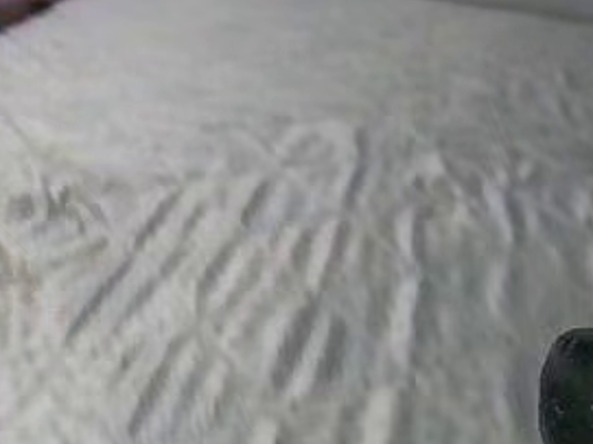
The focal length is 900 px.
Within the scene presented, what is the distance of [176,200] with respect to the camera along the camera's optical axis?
2.388ft

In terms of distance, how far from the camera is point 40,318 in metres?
0.558

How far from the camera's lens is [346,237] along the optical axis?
710 millimetres

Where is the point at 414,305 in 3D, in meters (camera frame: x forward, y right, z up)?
(0.635, 0.082, -0.059)

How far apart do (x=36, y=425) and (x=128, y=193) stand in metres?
0.287

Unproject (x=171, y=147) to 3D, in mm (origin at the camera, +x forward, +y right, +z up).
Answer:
(813, -115, 67)

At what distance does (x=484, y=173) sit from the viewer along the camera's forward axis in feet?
2.797

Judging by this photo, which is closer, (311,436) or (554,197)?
(311,436)

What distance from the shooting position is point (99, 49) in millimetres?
1020

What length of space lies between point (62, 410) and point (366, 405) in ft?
0.584

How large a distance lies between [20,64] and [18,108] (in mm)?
119

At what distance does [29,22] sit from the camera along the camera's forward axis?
1078 millimetres

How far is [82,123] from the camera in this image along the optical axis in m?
0.837

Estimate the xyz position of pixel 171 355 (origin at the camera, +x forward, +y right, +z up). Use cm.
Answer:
(54.5, -7.8, -8.3)

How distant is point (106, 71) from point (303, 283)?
0.440 meters

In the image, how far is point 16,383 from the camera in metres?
0.498

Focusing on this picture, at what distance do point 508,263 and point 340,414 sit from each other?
251 mm

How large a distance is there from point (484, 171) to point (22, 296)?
0.462 m

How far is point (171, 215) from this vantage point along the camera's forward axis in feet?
2.310
